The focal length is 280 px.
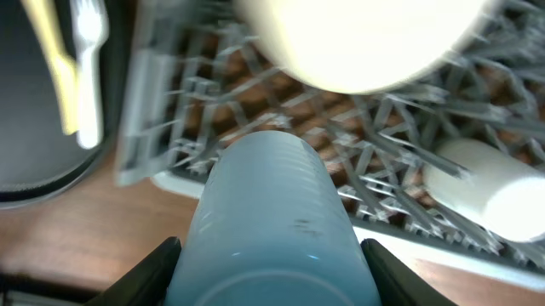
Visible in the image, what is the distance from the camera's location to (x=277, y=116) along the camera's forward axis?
0.298m

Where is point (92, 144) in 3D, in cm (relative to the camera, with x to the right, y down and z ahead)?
(-20.4, -0.8, 31.5)

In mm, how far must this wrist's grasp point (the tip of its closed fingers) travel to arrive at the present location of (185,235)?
292

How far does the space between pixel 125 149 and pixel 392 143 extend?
0.857 feet

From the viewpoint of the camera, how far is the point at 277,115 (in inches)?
11.73

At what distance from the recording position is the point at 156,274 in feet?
0.218

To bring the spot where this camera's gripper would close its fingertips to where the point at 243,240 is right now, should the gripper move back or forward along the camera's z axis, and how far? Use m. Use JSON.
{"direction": "back", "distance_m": 0.027}

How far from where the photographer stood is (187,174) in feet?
1.006

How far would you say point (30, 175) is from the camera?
33.0 centimetres

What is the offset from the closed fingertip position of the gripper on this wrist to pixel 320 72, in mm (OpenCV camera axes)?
(38, -95, 113)

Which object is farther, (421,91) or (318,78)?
(421,91)

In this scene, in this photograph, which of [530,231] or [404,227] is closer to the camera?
[530,231]

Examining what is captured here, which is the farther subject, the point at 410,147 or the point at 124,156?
the point at 410,147

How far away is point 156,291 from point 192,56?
25.8 cm

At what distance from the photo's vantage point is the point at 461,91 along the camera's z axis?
28.7 cm

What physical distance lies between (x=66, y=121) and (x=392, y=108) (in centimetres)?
36.5

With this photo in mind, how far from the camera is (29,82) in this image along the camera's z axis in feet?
0.994

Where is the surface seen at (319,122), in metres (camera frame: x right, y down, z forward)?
(0.054, -0.032, 0.301)

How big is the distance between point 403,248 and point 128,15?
396 millimetres

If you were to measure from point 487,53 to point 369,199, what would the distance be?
0.188 metres

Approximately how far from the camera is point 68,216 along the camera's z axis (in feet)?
1.138

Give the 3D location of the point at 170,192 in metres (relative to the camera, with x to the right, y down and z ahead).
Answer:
(-0.122, 0.050, 0.340)

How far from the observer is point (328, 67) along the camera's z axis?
203 millimetres

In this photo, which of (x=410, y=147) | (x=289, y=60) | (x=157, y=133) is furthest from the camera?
(x=410, y=147)

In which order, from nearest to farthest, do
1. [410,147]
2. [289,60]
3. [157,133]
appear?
[289,60]
[157,133]
[410,147]

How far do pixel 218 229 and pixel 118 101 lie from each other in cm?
29.0

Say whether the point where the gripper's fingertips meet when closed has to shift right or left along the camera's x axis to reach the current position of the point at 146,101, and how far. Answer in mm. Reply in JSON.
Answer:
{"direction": "left", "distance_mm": 99}
